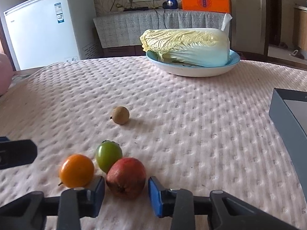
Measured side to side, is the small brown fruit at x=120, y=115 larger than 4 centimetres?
no
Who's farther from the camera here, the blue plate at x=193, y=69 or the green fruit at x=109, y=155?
the blue plate
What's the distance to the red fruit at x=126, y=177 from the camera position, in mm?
approx. 154 millimetres
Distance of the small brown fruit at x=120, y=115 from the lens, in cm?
approx. 25 centimetres
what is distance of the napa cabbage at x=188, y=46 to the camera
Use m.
approx. 0.34 metres
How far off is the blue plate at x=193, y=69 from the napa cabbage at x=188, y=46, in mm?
approx. 65 millimetres
